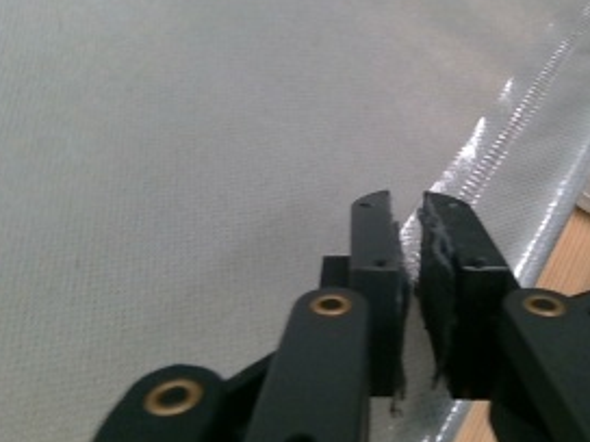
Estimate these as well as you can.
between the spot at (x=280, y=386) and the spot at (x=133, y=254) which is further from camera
spot at (x=133, y=254)
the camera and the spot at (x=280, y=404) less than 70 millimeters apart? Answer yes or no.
Yes.
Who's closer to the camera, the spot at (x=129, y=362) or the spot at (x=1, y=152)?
spot at (x=129, y=362)
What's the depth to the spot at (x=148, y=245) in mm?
118
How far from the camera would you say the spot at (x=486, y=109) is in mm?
137
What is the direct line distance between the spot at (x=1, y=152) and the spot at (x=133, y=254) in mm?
44
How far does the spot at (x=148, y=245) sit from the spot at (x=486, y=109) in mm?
103
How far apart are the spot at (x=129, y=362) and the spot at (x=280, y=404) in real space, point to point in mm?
57
